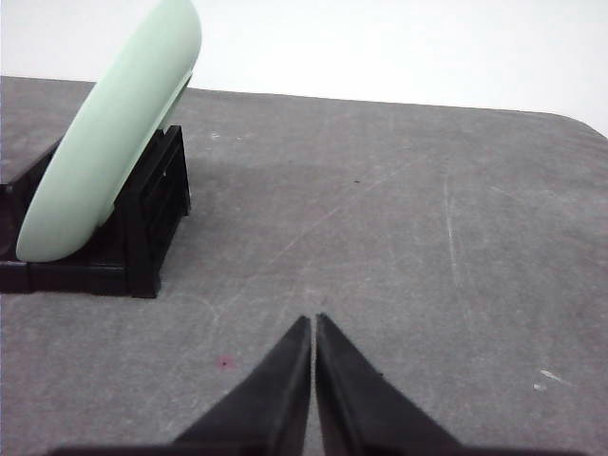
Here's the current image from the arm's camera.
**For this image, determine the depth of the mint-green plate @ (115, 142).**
It's 21.1 centimetres away.

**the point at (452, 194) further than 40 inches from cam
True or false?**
false

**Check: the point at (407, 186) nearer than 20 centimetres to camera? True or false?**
false

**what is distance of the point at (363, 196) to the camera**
Approximately 43.0 centimetres.

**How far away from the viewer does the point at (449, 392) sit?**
Roughly 24.5 centimetres from the viewpoint.

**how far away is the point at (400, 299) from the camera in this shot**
30.7 centimetres from the camera.

